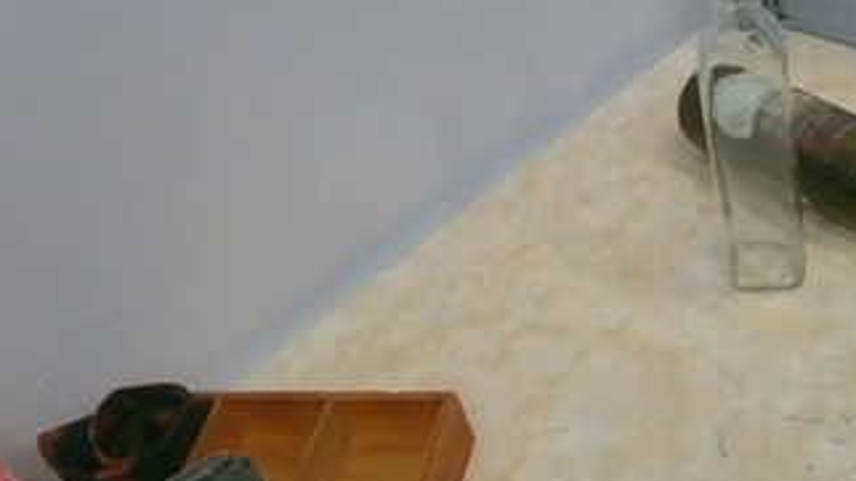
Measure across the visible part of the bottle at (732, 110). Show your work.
True span ≈ 6.0 cm
Endpoints: (695, 114), (788, 106)
Span in the image = √((788 − 695)² + (114 − 106)²) = 93 px
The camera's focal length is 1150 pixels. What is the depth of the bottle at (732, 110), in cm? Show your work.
Distance from the camera = focal length × true span ÷ span in the image = 1150 × 6.0 ÷ 93 = 74.2 cm
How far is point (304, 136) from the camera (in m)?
0.847
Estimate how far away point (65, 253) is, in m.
0.750
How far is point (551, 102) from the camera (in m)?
1.018
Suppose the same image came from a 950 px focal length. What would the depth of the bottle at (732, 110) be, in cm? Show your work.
Distance from the camera = focal length × true span ÷ span in the image = 950 × 6.0 ÷ 93 = 61.3 cm
